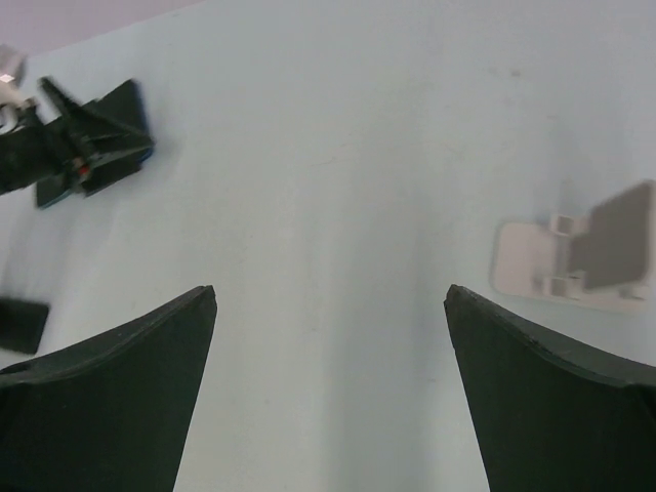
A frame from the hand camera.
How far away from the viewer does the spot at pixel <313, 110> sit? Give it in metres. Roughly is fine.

The camera is 0.48 m from the spot at pixel <313, 110>.

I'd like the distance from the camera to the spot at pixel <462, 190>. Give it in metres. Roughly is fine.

The spot at pixel <462, 190> sits about 0.39 m away.

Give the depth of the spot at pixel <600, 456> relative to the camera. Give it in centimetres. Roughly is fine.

Approximately 7 cm.

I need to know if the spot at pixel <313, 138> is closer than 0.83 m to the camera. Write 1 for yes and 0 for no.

1

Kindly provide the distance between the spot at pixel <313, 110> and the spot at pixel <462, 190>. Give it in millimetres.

About 205 mm.

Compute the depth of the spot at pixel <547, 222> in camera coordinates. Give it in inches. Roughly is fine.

Looks like 14 in.

